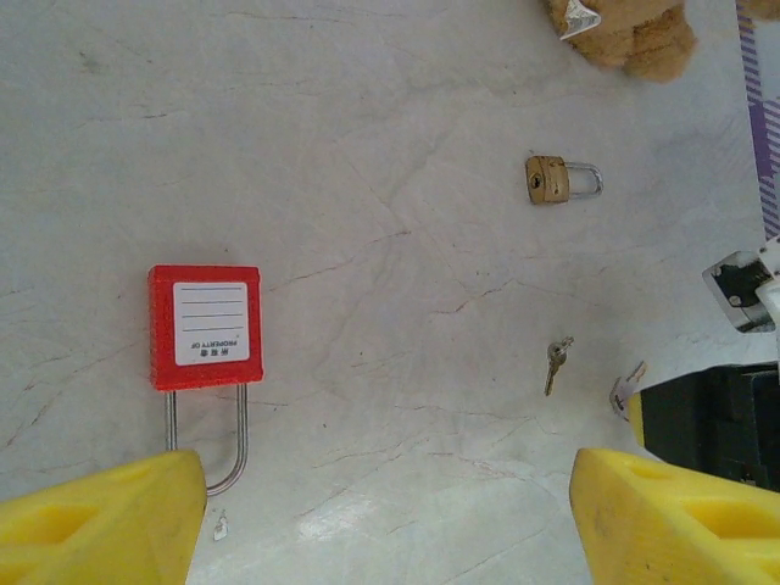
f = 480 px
Q1. Numbering the items starting from the image's right edge, which gets number 1, the red padlock located at (x=206, y=327) or the brass padlock located at (x=551, y=179)?
A1. the brass padlock

Q2. Stretching a string straight from the camera to each, which of the brass padlock located at (x=551, y=179) or the red padlock located at (x=206, y=327) needs less string?
A2. the red padlock

Q3. Does the red padlock located at (x=206, y=327) come before or after the image centre in a left-to-right scan?
A3. before

Q4. Moving at the same steady speed straight from the camera, which could the gripper reach last, the red padlock located at (x=206, y=327) or the brass padlock located at (x=551, y=179)?
A4. the brass padlock

